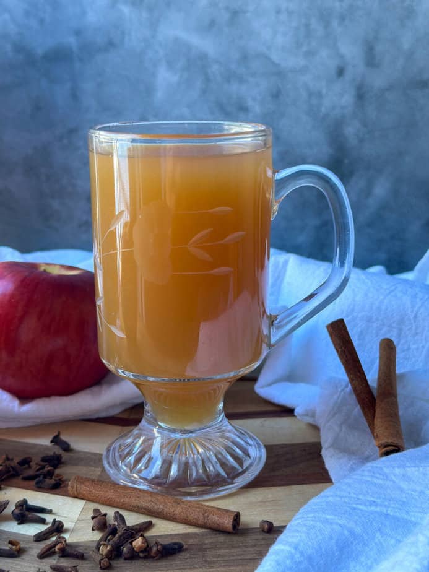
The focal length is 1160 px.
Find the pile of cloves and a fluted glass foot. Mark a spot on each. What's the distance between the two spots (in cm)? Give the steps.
Pile of cloves: at (127, 540), depth ~ 40.8 cm
Fluted glass foot: at (186, 459), depth ~ 46.0 cm
Difference in the image plane ~ 2.9 cm
Depth difference = 46.0 - 40.8 = 5.2 cm
Total distance = sqrt(difference in the image plane**2 + depth difference**2) = sqrt(2.9**2 + 5.2**2) = 6.0 cm
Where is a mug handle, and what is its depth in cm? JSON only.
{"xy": [340, 245], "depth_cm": 46.4}
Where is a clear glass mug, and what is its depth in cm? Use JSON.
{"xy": [194, 288], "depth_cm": 42.9}
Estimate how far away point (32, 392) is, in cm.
51.3
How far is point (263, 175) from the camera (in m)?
0.438
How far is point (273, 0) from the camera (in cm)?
60.5
